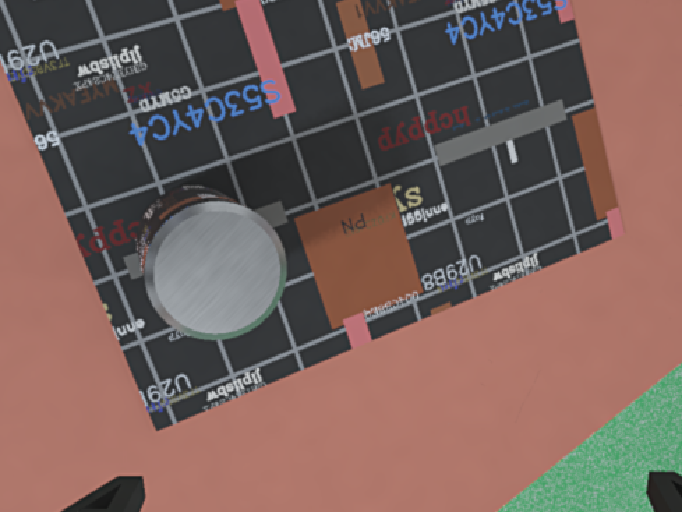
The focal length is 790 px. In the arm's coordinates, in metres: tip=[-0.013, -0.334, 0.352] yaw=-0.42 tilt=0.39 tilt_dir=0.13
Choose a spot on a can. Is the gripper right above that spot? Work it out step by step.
Can: at (209, 262)
Where the gripper would land: (209, 253)
Error right in the image ~ 0.001 m
Error up in the image ~ -0.004 m
Image right, in the arm's axes = (cos(yaw), sin(yaw)) = (cos(-0.42), sin(-0.42)) = (0.913, -0.408)
Image up, in the arm's axes = (-sin(yaw), cos(yaw)) = (0.408, 0.913)
Move = error right * image right + error up * image up = 0.001 * (0.913, -0.408) + (-0.004) * (0.408, 0.913) = (-0.001, -0.004) m
Goal = tip + move = (-0.013, -0.334) + (-0.001, -0.004) = (-0.014, -0.338) m
Distance to move = sqrt((-0.001)**2 + (-0.004)**2) = 0.004 m
Lined up (within 0.02 m)? 0.004 < 0.02, so yes
